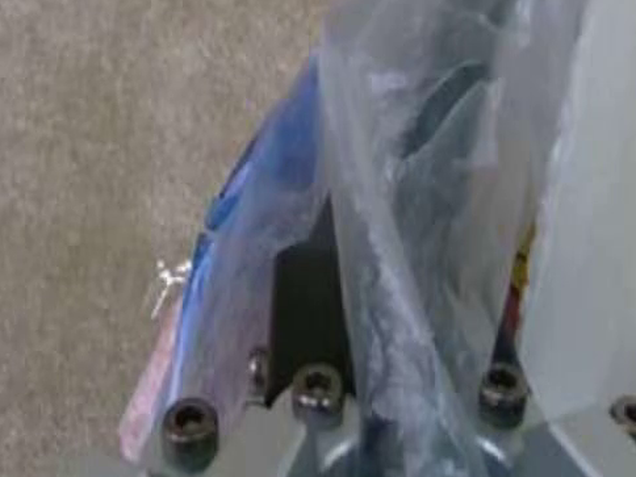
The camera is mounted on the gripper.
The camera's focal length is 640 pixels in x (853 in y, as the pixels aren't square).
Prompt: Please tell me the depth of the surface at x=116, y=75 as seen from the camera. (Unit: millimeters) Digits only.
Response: 555

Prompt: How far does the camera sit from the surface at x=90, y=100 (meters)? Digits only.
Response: 0.537

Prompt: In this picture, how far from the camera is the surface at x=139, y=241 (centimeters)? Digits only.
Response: 50.6

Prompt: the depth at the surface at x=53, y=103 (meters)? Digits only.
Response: 0.525

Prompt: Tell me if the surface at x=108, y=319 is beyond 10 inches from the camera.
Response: yes

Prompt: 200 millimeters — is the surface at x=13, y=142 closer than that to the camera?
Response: no

